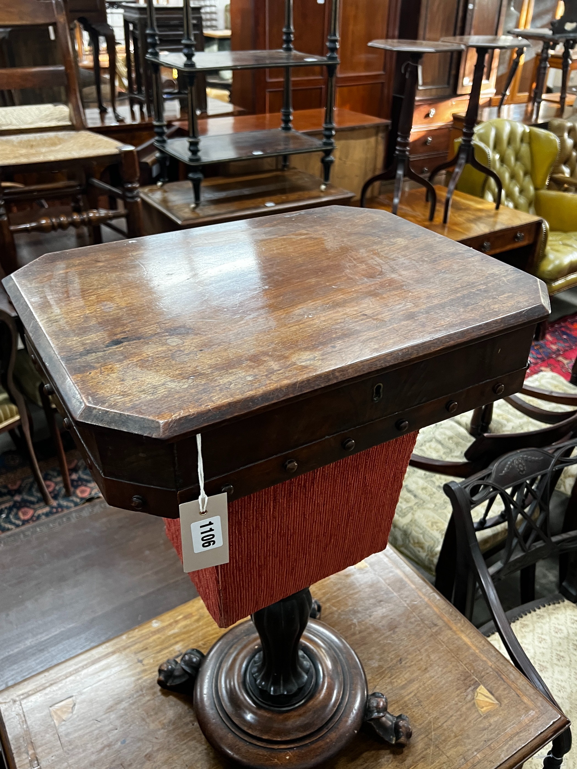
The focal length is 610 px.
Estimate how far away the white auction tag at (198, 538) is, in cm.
62.2
